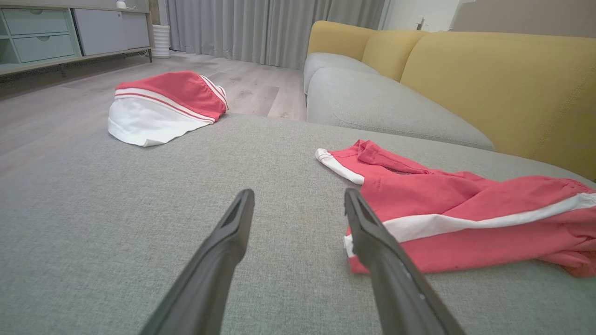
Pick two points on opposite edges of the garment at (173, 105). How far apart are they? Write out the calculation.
Real size ≈ 19.8 cm
Edge pixels: (108, 121), (225, 94)
Apparent size = sqrt((225 - 108)^2 + (121 - 94)^2) = 120 px
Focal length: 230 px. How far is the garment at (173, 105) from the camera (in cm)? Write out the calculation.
Depth = focal length * real size / apparent size = 230 * 19.8 / 120 = 38.0 cm
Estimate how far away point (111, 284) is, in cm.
16.0
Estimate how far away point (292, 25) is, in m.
3.225
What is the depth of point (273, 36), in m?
3.304
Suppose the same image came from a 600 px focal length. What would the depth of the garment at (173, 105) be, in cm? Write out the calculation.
Depth = focal length * real size / apparent size = 600 * 19.8 / 120 = 99.0 cm
